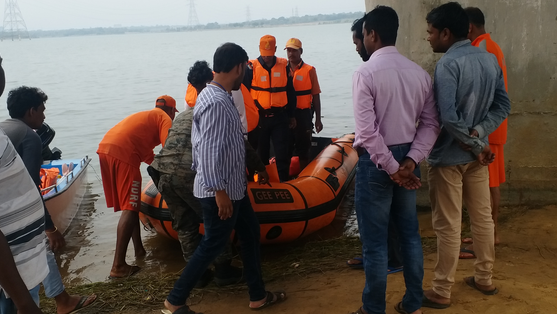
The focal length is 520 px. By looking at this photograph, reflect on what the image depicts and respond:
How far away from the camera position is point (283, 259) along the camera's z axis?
459 centimetres

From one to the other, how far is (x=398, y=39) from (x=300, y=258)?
223 centimetres

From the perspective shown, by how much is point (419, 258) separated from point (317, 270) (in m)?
1.36

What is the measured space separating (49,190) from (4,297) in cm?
430

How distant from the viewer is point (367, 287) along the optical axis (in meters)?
2.85

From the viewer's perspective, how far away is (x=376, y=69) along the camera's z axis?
2.58m

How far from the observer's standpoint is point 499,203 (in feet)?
16.1

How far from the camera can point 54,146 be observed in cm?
1232

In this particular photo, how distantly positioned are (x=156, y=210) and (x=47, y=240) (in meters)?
1.08

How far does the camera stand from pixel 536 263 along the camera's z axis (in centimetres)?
375

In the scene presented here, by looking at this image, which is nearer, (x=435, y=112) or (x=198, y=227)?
(x=435, y=112)

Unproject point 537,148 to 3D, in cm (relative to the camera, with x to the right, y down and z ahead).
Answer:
(239, -8, 488)

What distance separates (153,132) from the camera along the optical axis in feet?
14.3

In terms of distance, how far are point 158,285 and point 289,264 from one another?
1073 mm

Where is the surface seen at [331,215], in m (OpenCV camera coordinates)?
(0.53, 0.59, 5.20)

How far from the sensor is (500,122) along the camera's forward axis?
9.56ft

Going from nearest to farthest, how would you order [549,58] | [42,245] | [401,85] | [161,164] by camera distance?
1. [42,245]
2. [401,85]
3. [161,164]
4. [549,58]

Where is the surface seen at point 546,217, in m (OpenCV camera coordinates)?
(2.38, 0.54, 4.68)

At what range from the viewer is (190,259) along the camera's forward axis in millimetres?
3149

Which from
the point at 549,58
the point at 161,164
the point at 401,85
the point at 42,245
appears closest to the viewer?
the point at 42,245

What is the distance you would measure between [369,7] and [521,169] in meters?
2.11

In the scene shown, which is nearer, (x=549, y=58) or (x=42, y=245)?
(x=42, y=245)

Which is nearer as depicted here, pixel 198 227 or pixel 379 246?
pixel 379 246
